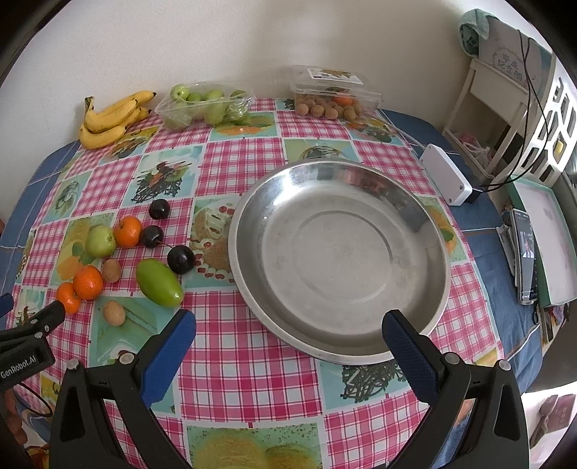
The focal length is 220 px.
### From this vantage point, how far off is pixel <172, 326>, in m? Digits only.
0.083

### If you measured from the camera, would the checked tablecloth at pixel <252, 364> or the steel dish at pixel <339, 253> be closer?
checked tablecloth

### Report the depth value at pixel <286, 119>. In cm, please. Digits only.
36.7

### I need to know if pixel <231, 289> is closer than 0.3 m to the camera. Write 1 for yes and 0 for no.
1

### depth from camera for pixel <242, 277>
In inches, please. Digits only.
6.8

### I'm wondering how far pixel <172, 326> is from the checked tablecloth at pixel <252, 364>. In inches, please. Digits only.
4.2

